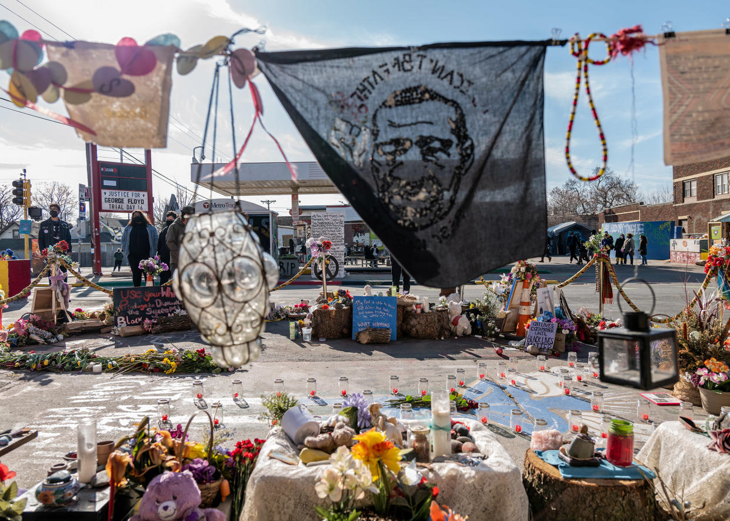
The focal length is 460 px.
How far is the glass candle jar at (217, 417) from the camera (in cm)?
497.3
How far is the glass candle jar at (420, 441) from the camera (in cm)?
316.6
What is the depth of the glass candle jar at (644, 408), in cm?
487.9
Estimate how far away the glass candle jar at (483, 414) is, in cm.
479.7
